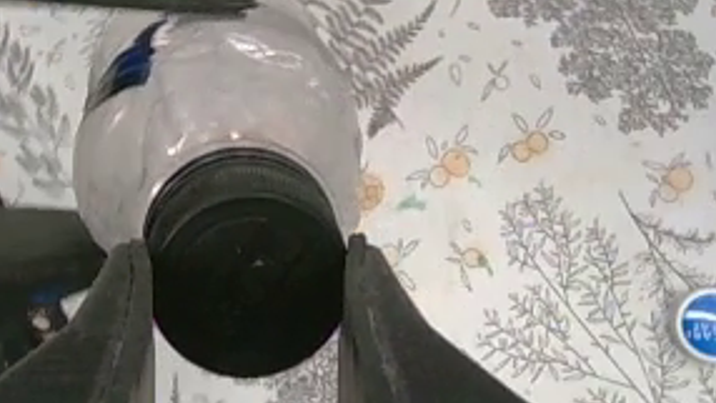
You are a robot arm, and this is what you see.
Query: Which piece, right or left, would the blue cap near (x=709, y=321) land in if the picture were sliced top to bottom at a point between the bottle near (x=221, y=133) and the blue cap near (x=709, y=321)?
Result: Right.
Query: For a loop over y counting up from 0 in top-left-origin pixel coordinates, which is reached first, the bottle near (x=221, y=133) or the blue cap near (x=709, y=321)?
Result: The bottle.
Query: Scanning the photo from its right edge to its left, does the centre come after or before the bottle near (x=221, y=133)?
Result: Before.
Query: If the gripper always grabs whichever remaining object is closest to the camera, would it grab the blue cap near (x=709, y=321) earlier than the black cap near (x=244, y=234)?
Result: No.
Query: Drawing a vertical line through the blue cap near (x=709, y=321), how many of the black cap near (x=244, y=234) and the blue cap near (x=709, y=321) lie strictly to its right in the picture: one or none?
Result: None.
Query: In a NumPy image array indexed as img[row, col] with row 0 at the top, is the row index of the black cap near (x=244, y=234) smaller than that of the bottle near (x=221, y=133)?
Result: No.
